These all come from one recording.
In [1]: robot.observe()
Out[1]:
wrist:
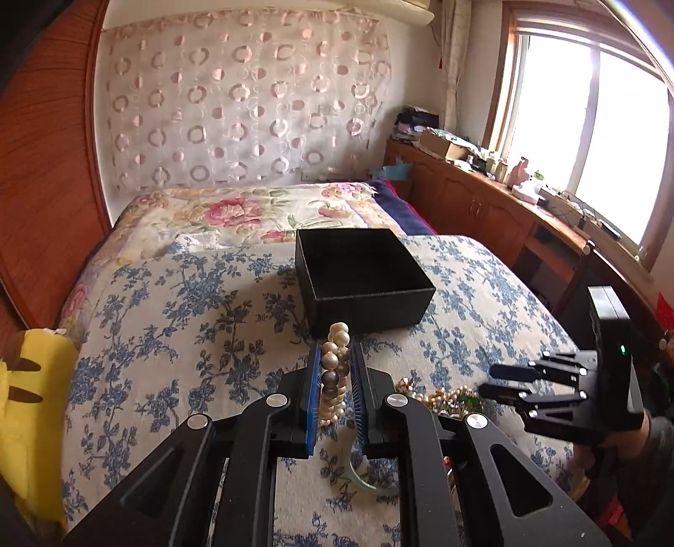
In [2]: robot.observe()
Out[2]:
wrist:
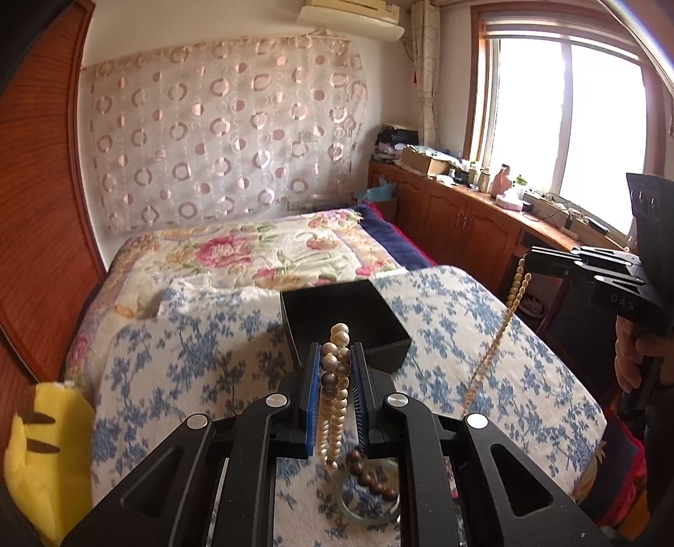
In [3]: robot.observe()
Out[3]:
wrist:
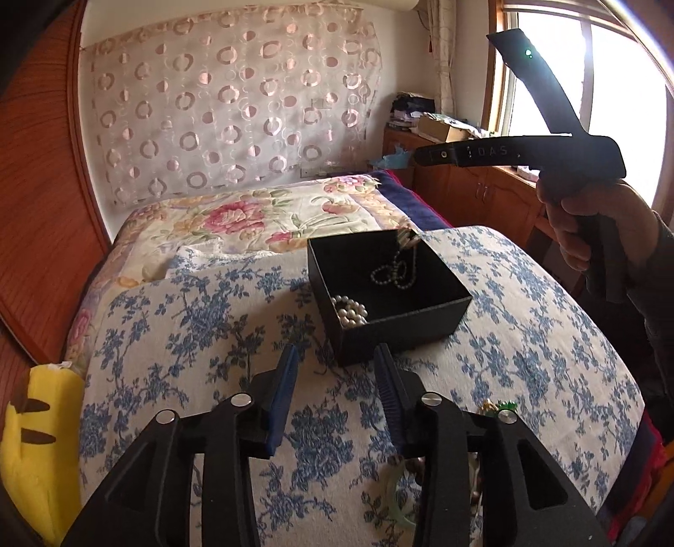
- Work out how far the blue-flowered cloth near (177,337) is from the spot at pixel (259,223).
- 0.84 m
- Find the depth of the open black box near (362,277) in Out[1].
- 0.35 m
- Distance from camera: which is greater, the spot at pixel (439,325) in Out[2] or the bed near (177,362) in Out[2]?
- the spot at pixel (439,325) in Out[2]
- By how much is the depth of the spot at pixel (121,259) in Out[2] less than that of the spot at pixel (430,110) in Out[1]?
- 0.88 m
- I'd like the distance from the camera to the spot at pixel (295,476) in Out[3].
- 0.15 m
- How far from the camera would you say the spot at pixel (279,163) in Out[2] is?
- 1.88 m
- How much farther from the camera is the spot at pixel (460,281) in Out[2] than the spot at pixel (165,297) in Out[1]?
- 0.22 m
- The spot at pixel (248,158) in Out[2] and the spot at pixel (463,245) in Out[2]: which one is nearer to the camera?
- the spot at pixel (463,245) in Out[2]
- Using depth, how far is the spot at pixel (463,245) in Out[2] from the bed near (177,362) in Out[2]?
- 1.61 m
